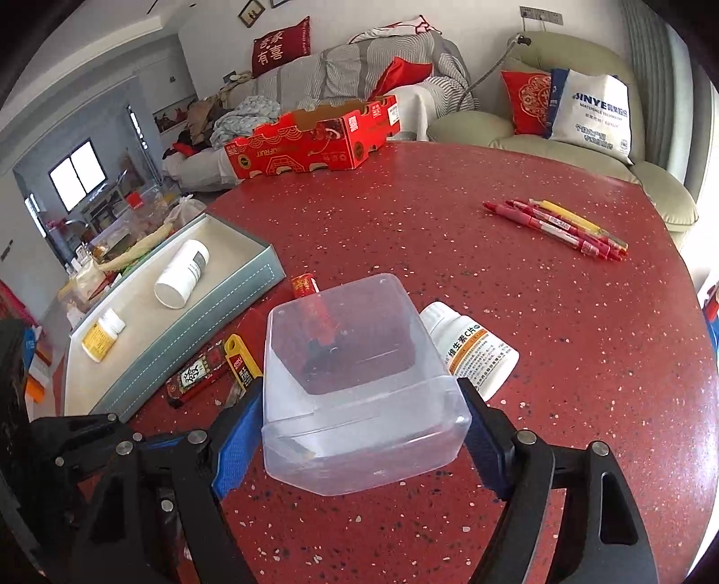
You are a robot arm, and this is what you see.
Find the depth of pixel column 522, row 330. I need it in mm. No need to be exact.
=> 163 mm
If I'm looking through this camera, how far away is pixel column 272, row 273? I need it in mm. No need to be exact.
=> 228 mm
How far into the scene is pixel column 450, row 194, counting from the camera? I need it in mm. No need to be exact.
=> 295 mm
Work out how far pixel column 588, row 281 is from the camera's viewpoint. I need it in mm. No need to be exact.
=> 174 mm
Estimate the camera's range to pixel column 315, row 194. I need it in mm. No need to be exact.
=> 359 mm
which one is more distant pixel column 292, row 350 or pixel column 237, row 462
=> Pixel column 292, row 350
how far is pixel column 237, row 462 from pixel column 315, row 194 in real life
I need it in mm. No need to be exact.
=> 354 mm
